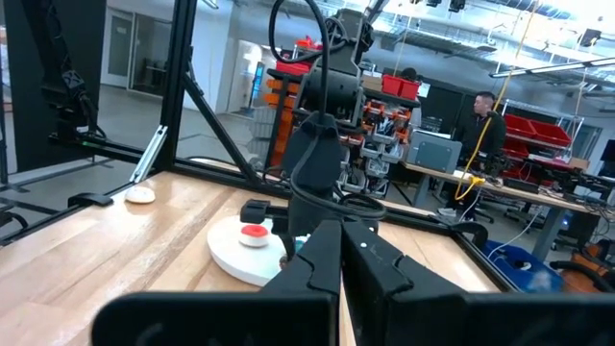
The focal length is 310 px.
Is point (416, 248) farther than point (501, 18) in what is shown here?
No

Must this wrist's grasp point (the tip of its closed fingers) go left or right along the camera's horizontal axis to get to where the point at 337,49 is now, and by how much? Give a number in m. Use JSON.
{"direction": "right", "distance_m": 0.027}

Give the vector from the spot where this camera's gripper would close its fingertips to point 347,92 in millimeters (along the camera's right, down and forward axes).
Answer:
(34, -116, 261)

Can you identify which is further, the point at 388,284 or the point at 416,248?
the point at 416,248

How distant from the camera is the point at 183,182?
2.294ft

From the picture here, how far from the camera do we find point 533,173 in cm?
334.0

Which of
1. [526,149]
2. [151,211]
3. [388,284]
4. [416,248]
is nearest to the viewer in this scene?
[388,284]

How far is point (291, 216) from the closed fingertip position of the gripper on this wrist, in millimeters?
258

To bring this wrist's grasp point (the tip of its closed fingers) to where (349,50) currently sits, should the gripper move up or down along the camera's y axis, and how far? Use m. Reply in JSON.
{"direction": "up", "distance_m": 0.186}

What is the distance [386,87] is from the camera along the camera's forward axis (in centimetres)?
220.4

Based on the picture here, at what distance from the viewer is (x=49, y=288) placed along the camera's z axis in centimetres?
32.5

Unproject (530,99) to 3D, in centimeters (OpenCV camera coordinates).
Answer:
(336.4, -114.0, 468.2)

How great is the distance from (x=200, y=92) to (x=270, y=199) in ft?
0.963

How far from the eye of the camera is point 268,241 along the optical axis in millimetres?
500

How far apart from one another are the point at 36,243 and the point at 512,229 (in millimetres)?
4015

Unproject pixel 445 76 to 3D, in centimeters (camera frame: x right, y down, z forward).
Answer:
(204.8, -148.1, 467.2)

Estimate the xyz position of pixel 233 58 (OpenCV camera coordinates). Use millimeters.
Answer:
(-1235, -1866, 4972)

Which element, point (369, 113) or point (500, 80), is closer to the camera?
point (369, 113)

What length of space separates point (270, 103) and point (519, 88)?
4132mm

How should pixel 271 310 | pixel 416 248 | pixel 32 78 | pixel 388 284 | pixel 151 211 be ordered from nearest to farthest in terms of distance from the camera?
1. pixel 271 310
2. pixel 388 284
3. pixel 151 211
4. pixel 416 248
5. pixel 32 78

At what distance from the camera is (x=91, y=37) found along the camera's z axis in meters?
2.496

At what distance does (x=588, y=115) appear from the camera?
14.970ft

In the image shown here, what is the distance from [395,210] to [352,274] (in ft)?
2.461

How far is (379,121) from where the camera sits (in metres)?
2.190

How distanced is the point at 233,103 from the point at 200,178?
456.7 centimetres

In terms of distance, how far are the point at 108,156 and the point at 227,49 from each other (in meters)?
4.680

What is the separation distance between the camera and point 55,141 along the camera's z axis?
0.746 meters
